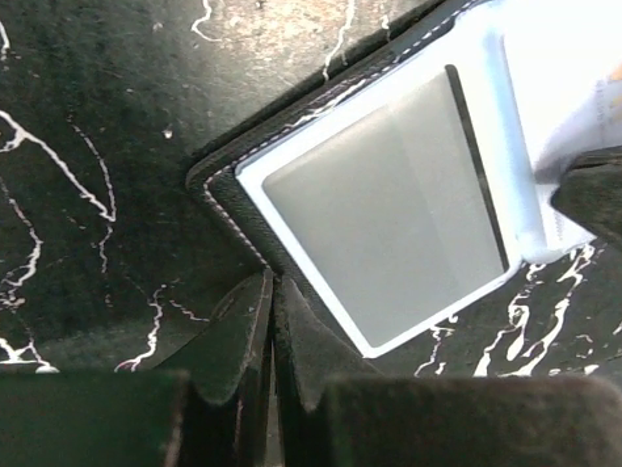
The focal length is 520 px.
Please report the distance between the lens and point (53, 84). [centimeters]
10.1 cm
What is the distance between the camera and point (49, 259) (centimeters)?
12.4 cm
Give me the range from the camera to point (545, 348). [centimeters]
23.8 cm
distance camera point (198, 325)
[centimeters]
15.6 cm
